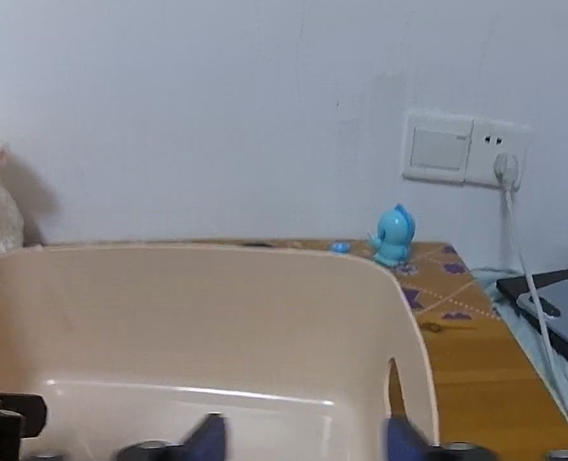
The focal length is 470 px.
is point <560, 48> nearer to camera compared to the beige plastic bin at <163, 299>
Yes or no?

No.

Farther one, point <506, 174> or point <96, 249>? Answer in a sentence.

I'd go with point <506, 174>.

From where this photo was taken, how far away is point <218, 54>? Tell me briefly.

Looks like 55.0cm.

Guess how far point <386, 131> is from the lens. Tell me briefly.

Roughly 59.0cm.

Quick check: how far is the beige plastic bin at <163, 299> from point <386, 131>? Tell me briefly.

About 38.1cm apart.

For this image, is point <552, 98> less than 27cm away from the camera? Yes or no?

No.

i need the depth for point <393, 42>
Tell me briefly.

Looks like 54.7cm.

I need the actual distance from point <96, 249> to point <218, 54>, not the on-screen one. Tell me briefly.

Around 32.8cm.

